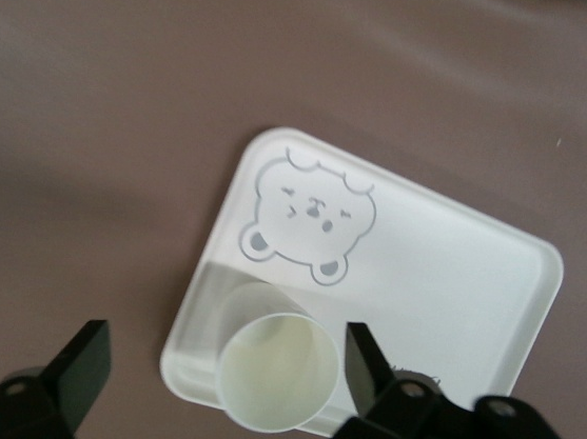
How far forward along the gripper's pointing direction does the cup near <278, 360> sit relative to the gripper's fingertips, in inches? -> 6 inches
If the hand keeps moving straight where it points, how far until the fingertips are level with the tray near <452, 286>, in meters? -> 0.18 meters
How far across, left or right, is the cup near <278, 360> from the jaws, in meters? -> Right 0.03 meters
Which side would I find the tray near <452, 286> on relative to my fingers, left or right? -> Right
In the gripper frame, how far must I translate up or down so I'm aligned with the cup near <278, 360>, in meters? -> Down 0.08 meters
